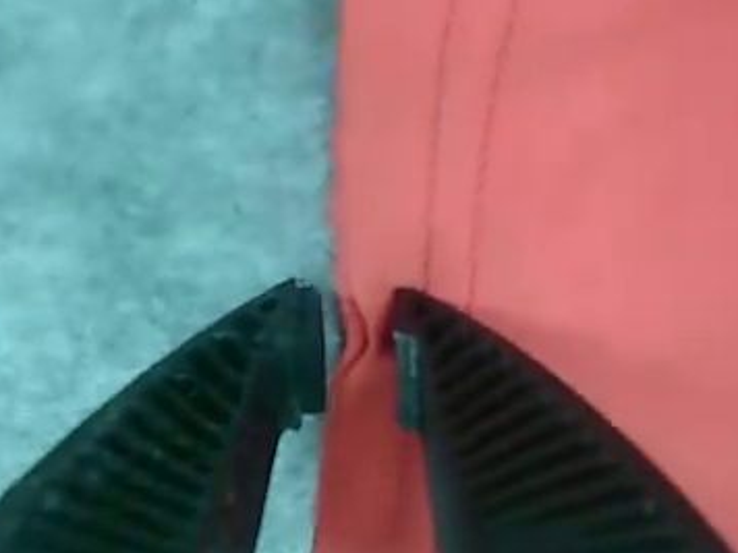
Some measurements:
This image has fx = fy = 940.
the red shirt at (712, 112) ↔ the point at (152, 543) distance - 7 cm
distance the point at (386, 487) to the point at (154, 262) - 5 cm
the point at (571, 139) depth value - 11 cm
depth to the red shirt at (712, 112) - 11 cm
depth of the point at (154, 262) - 12 cm
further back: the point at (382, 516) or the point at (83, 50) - The point at (382, 516)
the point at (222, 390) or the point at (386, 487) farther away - The point at (386, 487)
